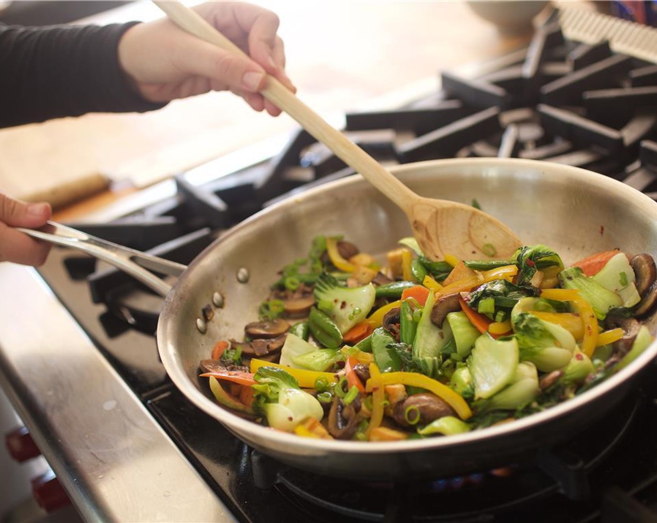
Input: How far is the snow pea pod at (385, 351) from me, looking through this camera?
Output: 65.1cm.
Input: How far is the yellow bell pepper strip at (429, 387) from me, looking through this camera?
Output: 60.5cm.
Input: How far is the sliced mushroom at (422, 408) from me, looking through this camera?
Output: 59.3cm.
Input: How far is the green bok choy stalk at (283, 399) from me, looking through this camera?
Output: 61.8cm.
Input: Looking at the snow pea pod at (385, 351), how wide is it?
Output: 1.3cm.
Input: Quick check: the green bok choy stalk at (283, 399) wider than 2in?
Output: No.
